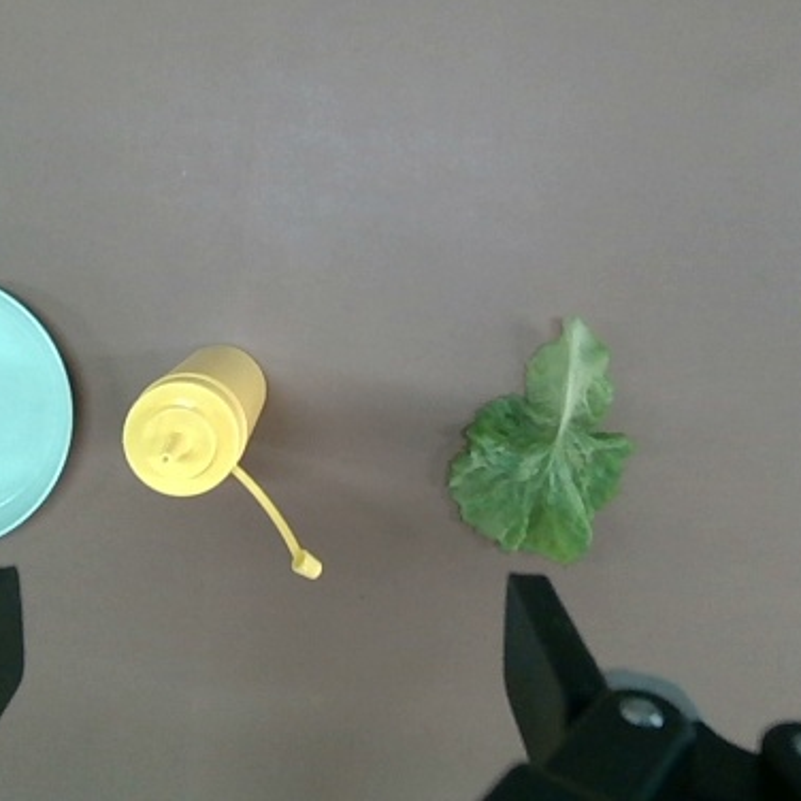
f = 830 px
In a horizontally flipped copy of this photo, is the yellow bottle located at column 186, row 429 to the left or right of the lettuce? right
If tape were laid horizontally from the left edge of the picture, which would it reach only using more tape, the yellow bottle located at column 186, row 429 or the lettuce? the lettuce
